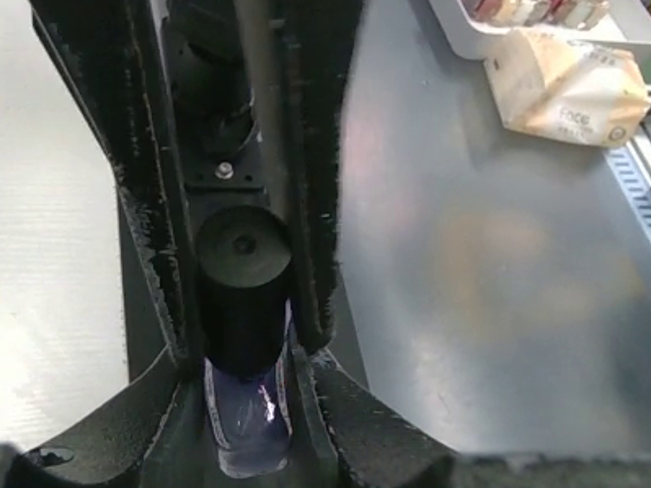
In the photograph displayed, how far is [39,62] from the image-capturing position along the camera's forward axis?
515 mm

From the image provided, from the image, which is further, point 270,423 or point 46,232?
point 46,232

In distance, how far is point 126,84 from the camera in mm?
82

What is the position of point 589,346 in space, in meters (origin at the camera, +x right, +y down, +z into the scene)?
(0.217, 0.086, 0.553)

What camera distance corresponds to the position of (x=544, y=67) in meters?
0.637

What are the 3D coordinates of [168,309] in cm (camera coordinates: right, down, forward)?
(-2.5, 1.0, 10.0)

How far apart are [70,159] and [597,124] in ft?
1.670

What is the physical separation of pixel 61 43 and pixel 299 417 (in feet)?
0.226

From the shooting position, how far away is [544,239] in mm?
604

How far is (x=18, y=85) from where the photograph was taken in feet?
1.625

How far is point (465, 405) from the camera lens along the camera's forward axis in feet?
1.567

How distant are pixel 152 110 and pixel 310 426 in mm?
50

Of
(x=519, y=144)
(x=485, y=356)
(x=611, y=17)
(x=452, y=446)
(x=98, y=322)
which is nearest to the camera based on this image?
(x=98, y=322)

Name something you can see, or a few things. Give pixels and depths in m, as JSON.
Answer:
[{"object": "small dark purple bottle", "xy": [252, 423], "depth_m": 0.119}, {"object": "grey metal shelf", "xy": [513, 284], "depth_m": 0.560}, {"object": "black cap", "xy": [243, 276], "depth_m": 0.095}, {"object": "wrapped packet", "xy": [570, 88], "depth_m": 0.651}]

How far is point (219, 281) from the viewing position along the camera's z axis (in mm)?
94

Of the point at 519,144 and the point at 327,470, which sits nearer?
the point at 327,470

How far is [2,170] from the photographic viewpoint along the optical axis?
1.476ft

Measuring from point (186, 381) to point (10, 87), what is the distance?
0.471 metres
